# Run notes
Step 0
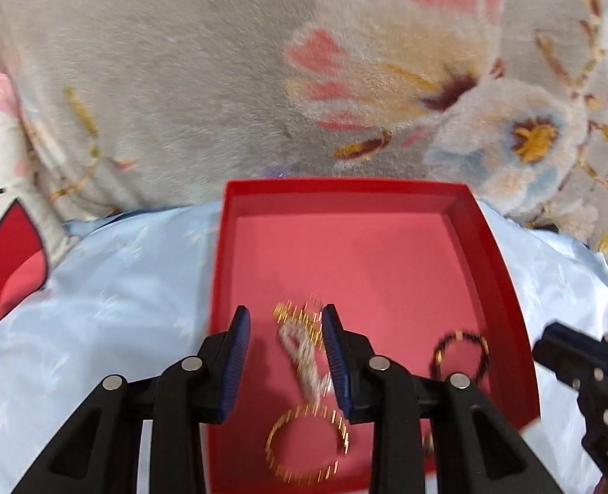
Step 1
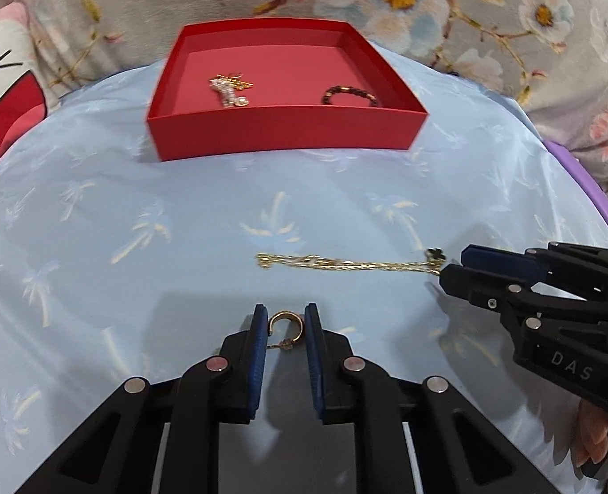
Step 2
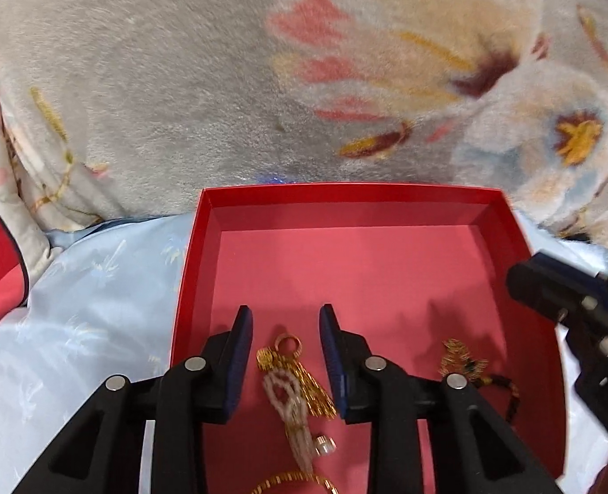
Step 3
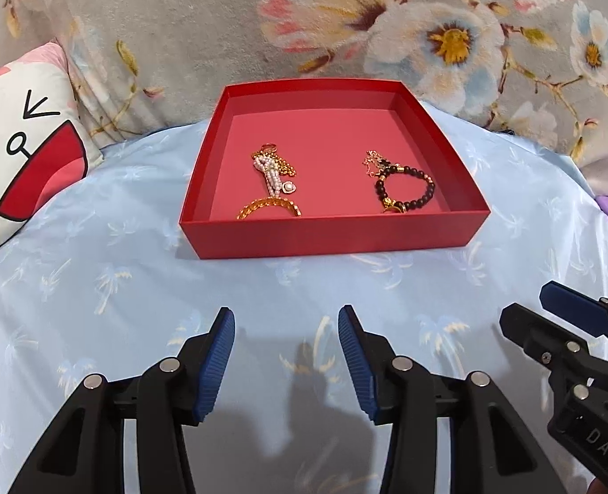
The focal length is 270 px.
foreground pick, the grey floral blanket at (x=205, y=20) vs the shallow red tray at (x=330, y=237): the shallow red tray
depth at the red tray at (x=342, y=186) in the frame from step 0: 0.242 m
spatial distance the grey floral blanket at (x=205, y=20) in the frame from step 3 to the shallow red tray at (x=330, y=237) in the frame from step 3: 0.338 m
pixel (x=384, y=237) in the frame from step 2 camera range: 0.213 m
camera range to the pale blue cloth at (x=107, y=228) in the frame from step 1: 0.153 m
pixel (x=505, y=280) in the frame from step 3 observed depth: 0.188 m
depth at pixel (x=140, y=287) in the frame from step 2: 0.201 m
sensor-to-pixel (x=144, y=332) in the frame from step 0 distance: 0.201 m
